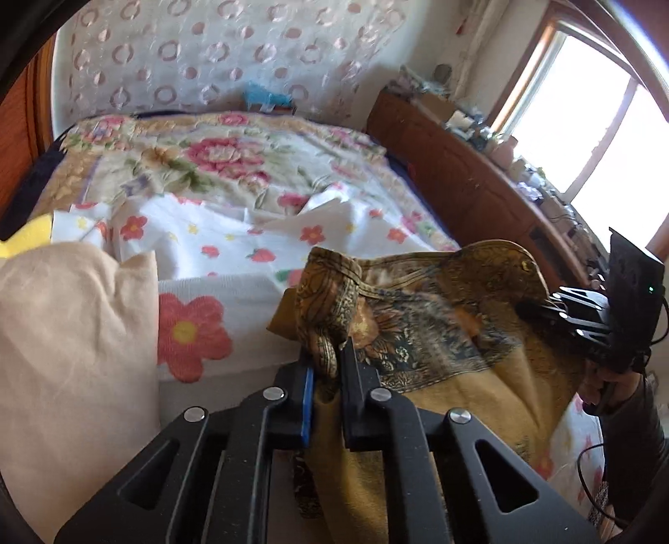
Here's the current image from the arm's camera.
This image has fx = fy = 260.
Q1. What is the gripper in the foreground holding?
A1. A mustard-coloured patterned cloth

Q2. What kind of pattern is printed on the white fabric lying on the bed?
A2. Floral

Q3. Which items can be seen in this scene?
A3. A bed with printed covers, a beige cushion-like item, a mustard-coloured cloth, a cluttered wooden cabinet, a window and gripper devices are in view.

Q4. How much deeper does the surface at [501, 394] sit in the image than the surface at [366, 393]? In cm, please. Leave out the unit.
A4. 4.4

